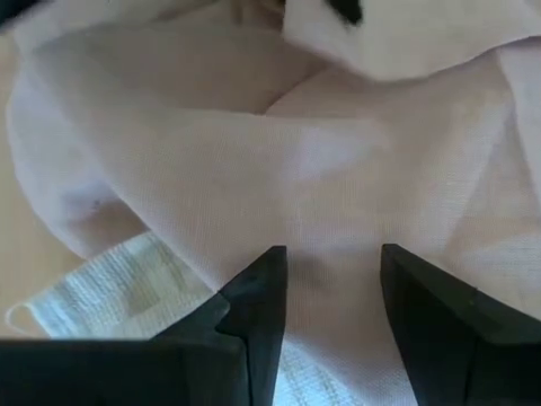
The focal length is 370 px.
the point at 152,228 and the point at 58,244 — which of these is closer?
the point at 152,228

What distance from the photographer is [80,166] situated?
0.448 ft

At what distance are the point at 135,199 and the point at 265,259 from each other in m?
0.056

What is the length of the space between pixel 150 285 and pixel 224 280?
0.093ft

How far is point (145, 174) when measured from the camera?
4.99 inches

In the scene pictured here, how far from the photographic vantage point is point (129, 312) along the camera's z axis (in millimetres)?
126

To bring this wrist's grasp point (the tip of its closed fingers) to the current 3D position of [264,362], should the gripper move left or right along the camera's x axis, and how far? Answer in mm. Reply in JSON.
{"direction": "left", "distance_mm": 21}

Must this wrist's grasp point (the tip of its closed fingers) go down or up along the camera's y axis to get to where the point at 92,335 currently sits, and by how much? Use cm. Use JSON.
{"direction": "down", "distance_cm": 2.4}

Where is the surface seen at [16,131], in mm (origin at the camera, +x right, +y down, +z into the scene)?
(-97, -27, 148)

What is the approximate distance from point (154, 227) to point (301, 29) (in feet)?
0.279

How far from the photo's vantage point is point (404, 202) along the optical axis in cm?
12.3

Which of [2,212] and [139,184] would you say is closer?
[139,184]

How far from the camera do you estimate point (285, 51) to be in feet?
0.524

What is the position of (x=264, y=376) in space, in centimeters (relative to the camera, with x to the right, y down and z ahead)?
(-0.1, 3.4, 7.1)

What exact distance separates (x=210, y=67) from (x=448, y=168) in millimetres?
104

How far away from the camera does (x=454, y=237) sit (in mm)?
120

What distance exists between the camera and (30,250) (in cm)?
15.5

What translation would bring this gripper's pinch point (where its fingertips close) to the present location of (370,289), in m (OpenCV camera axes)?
(0.012, 0.009, 0.008)

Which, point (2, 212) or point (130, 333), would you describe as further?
point (2, 212)

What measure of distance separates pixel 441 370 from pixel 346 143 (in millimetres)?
85

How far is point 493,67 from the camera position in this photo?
135 millimetres

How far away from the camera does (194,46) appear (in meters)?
0.159

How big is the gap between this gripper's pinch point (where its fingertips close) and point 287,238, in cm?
2.1

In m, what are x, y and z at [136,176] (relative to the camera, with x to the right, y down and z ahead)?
(-0.044, -0.009, 0.126)

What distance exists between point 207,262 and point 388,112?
88 millimetres
